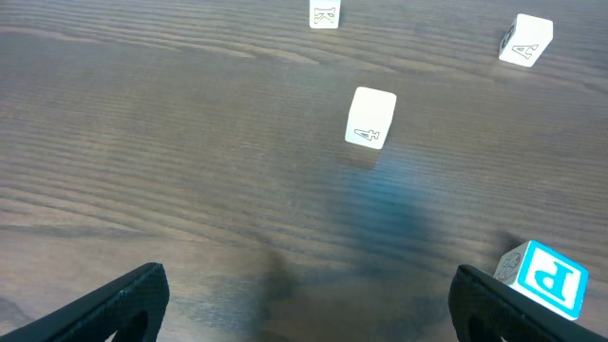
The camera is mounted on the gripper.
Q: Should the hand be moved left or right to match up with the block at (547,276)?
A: Right
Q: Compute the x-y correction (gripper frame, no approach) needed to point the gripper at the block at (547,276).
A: 124 mm right, 45 mm down
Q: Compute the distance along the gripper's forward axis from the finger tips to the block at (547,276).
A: 46 mm
